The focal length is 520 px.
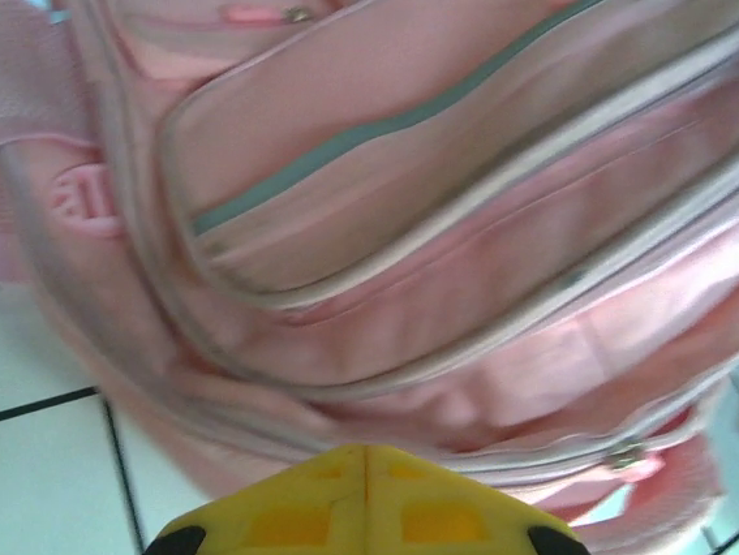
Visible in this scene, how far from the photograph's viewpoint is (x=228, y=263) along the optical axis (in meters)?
0.192

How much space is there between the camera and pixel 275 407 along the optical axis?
173 mm

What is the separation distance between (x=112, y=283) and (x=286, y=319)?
77mm

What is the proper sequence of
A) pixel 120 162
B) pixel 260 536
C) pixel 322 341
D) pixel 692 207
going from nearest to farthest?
pixel 260 536 → pixel 692 207 → pixel 322 341 → pixel 120 162

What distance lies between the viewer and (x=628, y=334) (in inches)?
6.67

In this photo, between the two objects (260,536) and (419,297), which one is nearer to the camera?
(260,536)

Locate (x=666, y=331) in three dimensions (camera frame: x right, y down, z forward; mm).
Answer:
(97, 18, 171)

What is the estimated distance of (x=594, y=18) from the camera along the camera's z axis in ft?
0.584

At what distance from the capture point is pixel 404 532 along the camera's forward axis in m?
0.069

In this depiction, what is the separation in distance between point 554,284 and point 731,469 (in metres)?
0.295

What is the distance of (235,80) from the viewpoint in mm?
240

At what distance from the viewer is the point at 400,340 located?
0.551 feet

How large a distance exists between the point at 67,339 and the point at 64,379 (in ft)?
0.101

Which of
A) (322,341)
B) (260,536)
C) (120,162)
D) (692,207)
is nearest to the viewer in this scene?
(260,536)

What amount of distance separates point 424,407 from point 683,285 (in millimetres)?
91

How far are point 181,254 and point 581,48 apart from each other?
16.4cm

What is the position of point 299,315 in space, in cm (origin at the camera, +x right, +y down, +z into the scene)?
(-2.5, 1.4, 18.1)

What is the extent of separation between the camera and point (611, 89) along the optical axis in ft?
0.516

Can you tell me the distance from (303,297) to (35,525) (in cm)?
14.2

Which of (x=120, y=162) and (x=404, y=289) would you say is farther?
(x=120, y=162)

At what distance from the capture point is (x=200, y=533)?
0.061 metres

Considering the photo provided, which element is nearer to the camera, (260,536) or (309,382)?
(260,536)

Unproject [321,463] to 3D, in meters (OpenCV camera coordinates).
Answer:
(-0.008, 0.030, 0.082)
